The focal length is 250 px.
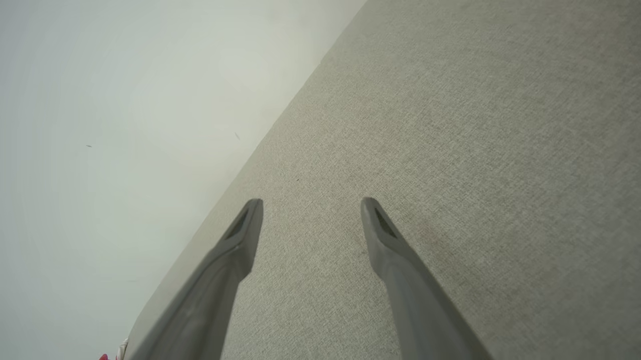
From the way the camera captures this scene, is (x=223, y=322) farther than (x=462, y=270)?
No

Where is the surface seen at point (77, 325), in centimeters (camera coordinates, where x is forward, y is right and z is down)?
(73.3, -77.0, 46.8)

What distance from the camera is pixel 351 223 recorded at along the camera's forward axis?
18.0 centimetres

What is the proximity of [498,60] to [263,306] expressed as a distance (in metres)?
0.253

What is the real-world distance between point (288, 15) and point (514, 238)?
0.506 meters

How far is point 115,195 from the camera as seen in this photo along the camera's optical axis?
549 millimetres

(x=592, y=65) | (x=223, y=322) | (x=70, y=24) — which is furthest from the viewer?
(x=70, y=24)

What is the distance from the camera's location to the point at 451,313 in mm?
58

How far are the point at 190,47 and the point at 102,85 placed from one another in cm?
17.5

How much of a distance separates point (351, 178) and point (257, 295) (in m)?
0.137

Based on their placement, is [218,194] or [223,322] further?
[218,194]

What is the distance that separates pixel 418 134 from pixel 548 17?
0.099 meters

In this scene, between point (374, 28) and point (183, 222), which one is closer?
point (374, 28)

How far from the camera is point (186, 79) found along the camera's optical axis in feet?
1.535

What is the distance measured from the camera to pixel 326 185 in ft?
0.708

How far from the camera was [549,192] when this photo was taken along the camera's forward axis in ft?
0.352

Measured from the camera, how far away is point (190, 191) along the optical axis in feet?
1.960

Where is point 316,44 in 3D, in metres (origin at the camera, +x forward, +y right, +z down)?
(0.501, -0.007, -0.274)

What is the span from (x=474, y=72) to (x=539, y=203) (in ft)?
0.312

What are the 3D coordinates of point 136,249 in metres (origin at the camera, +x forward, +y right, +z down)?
(0.643, -0.489, 0.190)

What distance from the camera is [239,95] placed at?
20.20 inches

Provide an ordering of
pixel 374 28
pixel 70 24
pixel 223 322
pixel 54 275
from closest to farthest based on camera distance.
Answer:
pixel 223 322, pixel 374 28, pixel 70 24, pixel 54 275

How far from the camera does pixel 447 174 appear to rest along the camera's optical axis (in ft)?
0.474
